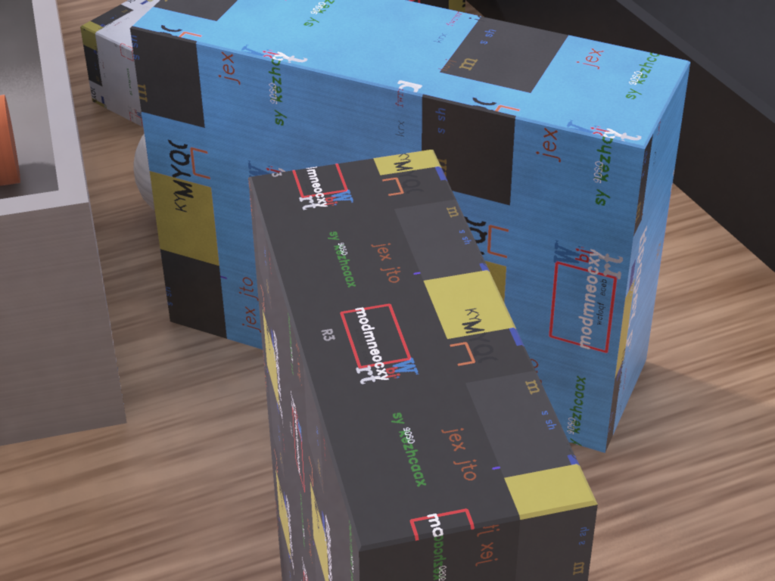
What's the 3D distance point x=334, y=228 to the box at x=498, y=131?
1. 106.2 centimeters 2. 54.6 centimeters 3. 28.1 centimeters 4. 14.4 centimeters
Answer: 4
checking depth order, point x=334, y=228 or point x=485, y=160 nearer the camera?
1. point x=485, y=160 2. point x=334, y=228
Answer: 2
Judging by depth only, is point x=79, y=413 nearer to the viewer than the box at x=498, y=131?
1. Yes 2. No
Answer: 2
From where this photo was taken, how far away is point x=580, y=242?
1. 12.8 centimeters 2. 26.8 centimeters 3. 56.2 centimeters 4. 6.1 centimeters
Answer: 3
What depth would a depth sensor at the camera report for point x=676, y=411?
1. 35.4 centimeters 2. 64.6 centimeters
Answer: 2
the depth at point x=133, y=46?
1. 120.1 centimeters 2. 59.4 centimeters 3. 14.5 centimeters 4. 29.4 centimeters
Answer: 2
